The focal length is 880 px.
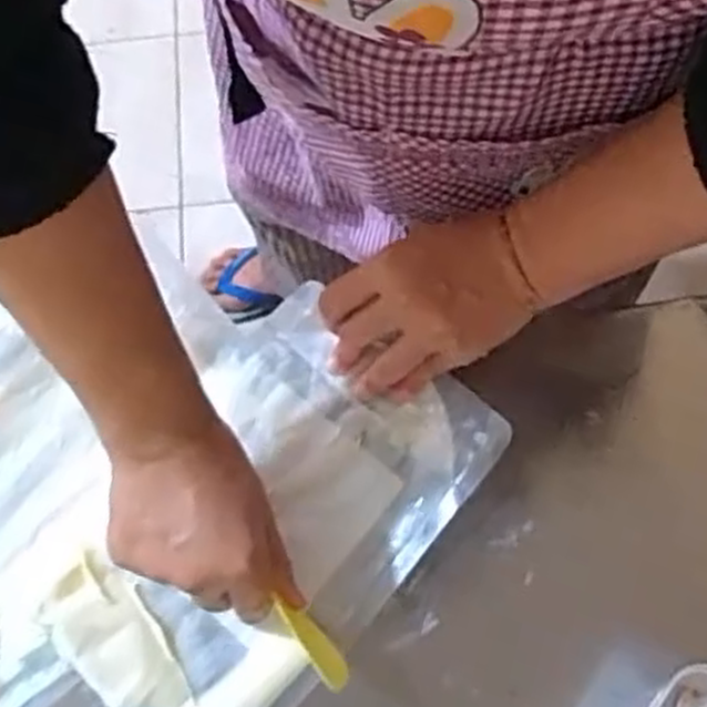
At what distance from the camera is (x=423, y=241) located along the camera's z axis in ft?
1.469

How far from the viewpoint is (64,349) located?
377 millimetres

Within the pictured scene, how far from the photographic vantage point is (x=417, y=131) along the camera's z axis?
16.09 inches

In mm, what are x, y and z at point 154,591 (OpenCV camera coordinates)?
(-108, 129, 488)

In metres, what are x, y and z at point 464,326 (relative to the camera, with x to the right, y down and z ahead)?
(0.056, -0.014, 0.442)

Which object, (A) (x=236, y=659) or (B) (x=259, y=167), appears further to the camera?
(B) (x=259, y=167)

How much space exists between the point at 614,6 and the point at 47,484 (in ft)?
1.326

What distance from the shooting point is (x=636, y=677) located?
1.628 ft

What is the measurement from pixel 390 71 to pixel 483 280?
0.116m

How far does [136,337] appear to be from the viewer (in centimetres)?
39.2

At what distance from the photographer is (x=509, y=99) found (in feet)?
1.244

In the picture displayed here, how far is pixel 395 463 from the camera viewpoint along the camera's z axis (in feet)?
1.642

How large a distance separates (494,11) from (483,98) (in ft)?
0.536

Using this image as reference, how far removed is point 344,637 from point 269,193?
0.372 meters

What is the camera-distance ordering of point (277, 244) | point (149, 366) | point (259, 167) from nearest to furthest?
point (149, 366)
point (259, 167)
point (277, 244)

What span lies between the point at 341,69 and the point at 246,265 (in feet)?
2.913

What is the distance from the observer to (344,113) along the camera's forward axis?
1.350 ft

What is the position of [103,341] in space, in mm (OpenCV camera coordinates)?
(-107, -5, 383)

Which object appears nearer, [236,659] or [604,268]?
[604,268]

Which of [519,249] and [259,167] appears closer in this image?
[519,249]

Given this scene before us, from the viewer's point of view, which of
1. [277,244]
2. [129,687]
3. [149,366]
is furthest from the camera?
[277,244]

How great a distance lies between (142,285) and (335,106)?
0.121 meters

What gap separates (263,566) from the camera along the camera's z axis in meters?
0.428
